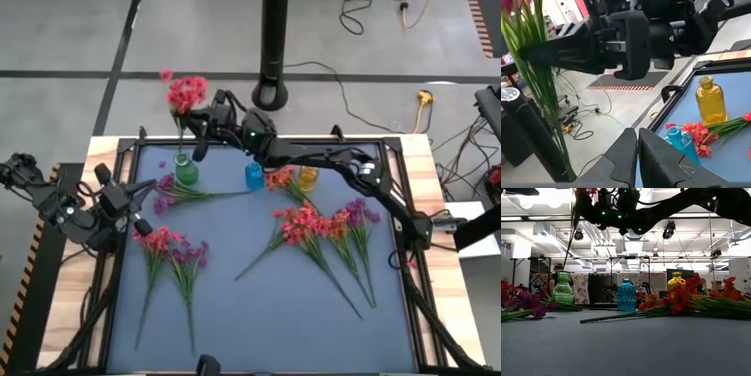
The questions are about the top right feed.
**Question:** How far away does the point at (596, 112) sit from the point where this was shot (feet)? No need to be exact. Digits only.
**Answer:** 10

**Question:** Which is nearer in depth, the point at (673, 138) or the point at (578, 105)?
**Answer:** point at (673, 138)

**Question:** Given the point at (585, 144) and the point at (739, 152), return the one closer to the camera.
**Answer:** point at (739, 152)

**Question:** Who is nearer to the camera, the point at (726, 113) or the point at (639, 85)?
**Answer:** point at (726, 113)

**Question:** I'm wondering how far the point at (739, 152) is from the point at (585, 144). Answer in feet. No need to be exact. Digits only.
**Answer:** 7

